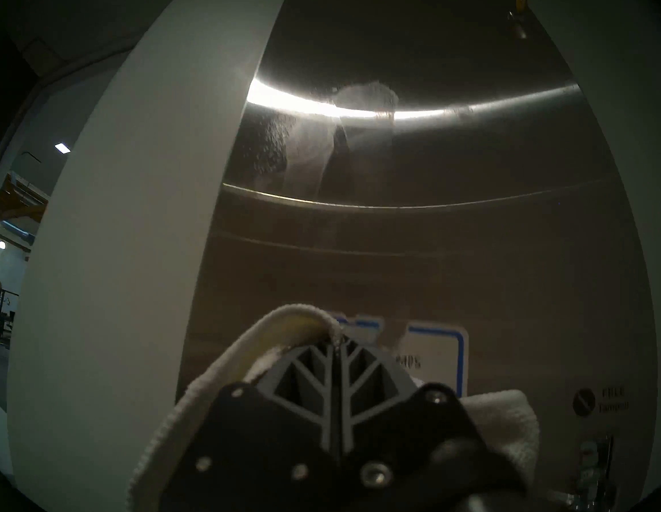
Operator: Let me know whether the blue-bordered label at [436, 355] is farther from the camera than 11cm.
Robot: Yes.
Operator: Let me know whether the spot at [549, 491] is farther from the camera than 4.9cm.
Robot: Yes.
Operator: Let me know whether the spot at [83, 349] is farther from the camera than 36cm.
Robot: No.
